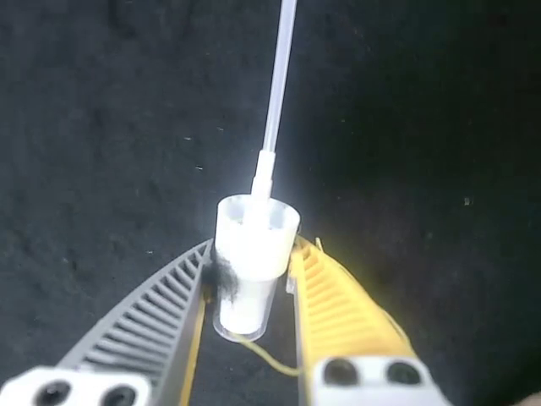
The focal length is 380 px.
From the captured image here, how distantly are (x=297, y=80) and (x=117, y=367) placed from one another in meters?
0.120

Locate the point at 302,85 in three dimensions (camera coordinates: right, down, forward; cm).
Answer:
(1.6, -4.5, 15.5)

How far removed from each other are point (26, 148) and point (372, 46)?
6.51 inches

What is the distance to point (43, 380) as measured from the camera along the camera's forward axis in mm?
72

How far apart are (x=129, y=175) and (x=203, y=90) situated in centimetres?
5.4

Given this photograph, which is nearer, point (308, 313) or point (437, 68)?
point (308, 313)

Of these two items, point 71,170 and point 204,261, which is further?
point 71,170

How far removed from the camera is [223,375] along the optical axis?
0.643 feet

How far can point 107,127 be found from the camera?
177 millimetres

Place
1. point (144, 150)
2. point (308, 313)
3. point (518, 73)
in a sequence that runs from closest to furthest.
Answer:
point (308, 313)
point (518, 73)
point (144, 150)

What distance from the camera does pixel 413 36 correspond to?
0.142 metres

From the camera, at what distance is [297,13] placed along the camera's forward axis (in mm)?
149

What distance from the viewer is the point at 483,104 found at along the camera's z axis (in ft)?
0.469

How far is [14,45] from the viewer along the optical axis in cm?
17.6

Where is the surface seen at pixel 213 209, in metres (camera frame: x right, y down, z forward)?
(-0.022, 0.005, 0.176)

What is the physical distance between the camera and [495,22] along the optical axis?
0.446 ft

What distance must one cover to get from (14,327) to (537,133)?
27.2cm
